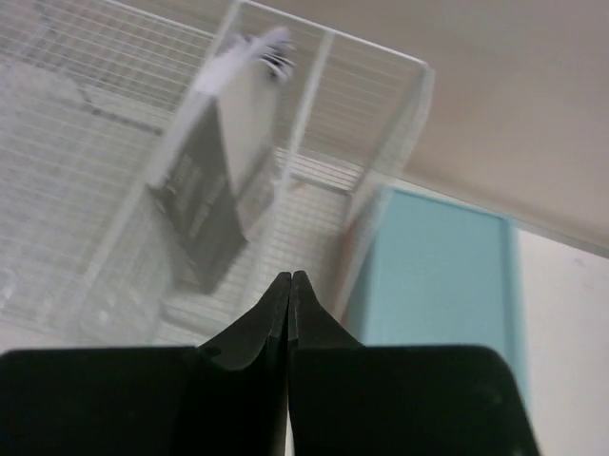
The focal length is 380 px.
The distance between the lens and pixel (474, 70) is 40.1 cm.
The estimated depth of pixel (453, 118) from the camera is 46.8 cm.
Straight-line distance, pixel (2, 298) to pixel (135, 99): 31.6 cm.
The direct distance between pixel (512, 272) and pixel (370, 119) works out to 23.6 cm.
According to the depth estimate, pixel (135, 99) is 55.3 cm from the camera.
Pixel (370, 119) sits 45.9 cm from the camera.
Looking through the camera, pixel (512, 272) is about 39.0 cm away.
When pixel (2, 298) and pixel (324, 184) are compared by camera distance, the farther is pixel (324, 184).
